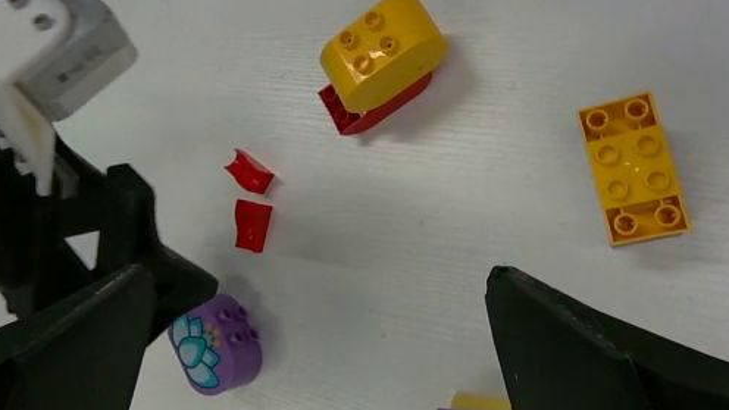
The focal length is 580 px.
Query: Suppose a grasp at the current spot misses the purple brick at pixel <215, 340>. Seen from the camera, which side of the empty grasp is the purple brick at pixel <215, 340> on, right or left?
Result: Left
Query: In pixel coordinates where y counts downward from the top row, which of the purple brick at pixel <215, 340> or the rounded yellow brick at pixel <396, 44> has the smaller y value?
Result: The rounded yellow brick
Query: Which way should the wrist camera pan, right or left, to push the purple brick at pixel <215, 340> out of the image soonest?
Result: Right
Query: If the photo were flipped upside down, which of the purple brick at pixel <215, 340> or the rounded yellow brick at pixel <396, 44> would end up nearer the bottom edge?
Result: The rounded yellow brick
